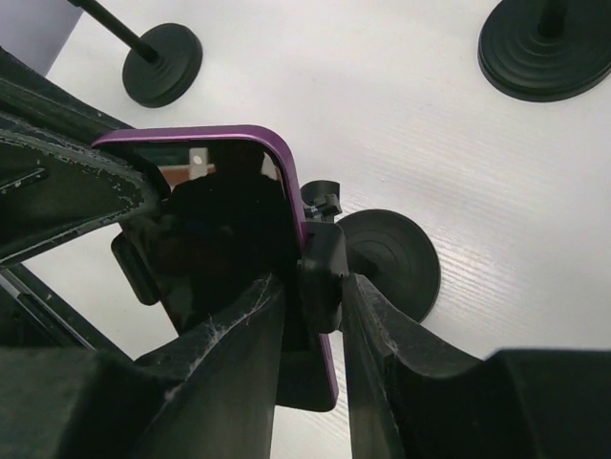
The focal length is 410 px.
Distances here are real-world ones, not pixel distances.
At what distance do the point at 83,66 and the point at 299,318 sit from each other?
600 millimetres

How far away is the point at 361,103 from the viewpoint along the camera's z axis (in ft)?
1.33

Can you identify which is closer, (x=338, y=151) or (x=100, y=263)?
(x=338, y=151)

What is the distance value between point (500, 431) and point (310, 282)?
106 millimetres

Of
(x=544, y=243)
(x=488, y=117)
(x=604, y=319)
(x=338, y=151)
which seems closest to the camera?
(x=604, y=319)

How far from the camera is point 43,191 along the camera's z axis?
13.8 centimetres

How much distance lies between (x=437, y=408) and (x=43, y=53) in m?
0.80

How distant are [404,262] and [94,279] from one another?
1.180 feet

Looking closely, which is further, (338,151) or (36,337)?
(36,337)

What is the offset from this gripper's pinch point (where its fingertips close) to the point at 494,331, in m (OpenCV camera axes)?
(0.144, 0.061, 0.164)

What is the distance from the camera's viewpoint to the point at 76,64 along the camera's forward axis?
1.955 feet

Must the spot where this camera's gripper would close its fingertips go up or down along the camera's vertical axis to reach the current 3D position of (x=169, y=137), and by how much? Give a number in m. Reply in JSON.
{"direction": "up", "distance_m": 0.046}

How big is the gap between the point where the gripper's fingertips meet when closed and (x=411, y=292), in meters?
0.21

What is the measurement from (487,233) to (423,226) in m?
0.05

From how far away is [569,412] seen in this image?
0.03 m

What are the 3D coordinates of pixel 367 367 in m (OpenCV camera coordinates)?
(0.011, 0.025, 0.074)

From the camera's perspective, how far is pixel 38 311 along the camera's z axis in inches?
19.80

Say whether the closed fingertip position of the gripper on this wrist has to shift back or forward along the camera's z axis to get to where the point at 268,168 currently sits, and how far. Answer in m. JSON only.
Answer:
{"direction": "back", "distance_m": 0.024}

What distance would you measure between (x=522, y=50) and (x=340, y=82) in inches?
6.64

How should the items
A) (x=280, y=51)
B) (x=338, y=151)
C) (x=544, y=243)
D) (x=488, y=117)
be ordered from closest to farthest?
(x=544, y=243) → (x=488, y=117) → (x=338, y=151) → (x=280, y=51)

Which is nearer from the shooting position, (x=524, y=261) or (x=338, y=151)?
(x=524, y=261)

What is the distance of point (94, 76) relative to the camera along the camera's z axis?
57.3cm

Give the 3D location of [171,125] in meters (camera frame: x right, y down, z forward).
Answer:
(-0.159, -0.124, 0.495)

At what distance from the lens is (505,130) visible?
1.134 ft

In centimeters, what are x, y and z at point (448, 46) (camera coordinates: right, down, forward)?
(13.6, -17.4, 38.4)

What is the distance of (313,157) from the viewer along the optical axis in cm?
41.1

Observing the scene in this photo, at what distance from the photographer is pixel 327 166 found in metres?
0.40
